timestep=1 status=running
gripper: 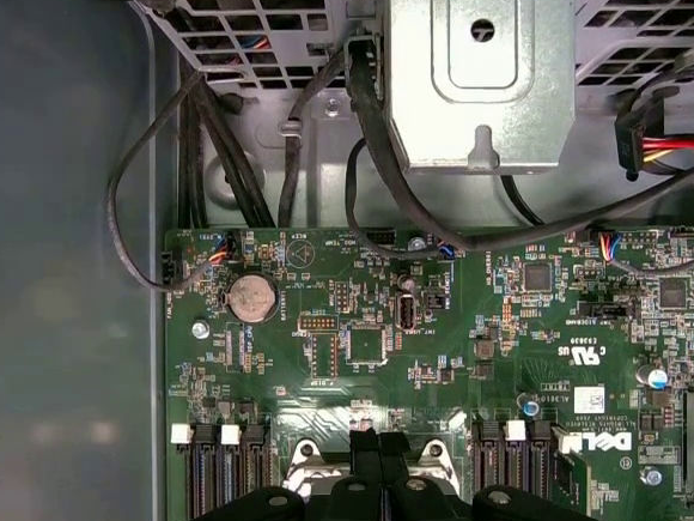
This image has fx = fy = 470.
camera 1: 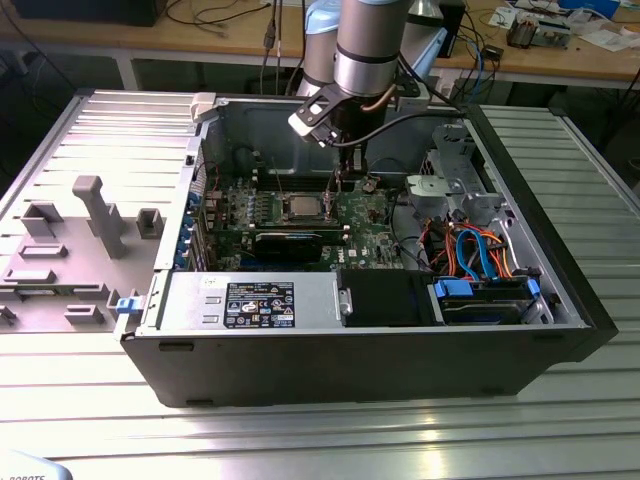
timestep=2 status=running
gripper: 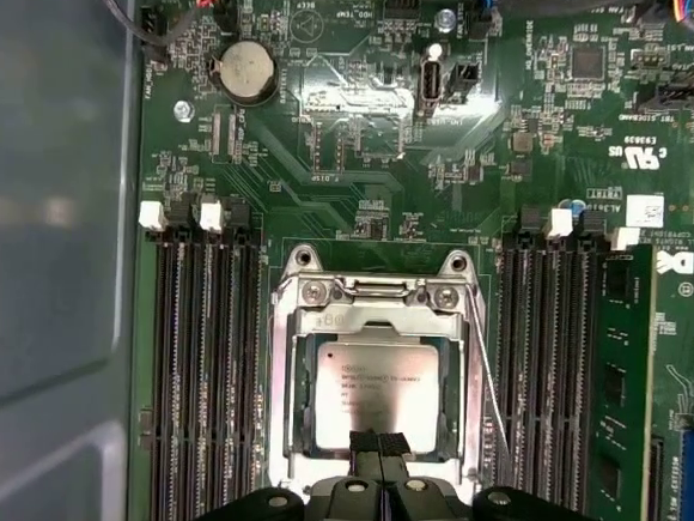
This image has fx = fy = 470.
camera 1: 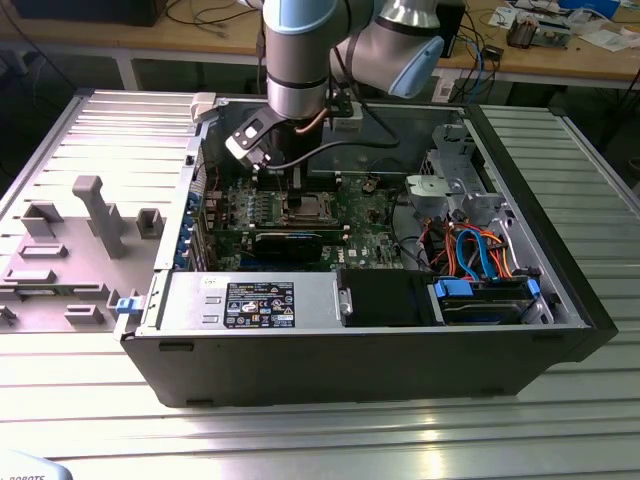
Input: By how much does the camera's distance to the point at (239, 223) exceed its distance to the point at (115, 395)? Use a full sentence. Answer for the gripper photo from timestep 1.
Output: The depth gap between the point at (115, 395) and the farther point at (239, 223) is 5.3 cm.
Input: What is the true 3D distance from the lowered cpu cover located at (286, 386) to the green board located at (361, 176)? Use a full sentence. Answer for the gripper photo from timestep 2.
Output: The real-world distance between the lowered cpu cover located at (286, 386) and the green board located at (361, 176) is approximately 8.1 cm.
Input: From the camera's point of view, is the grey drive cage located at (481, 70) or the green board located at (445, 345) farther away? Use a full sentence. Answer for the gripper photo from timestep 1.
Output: Ranking the green board located at (445, 345) and the grey drive cage located at (481, 70) by depth, the farther comes out as the green board.
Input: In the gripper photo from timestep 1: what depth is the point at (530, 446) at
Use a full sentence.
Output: The z-distance from the camera to the point at (530, 446) is 19.4 cm.
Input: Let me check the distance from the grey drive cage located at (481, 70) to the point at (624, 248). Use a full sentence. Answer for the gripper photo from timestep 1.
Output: Measured point to point, the grey drive cage located at (481, 70) and the point at (624, 248) are 12.4 cm apart.
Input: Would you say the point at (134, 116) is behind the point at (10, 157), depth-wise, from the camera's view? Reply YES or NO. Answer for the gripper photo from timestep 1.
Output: YES.
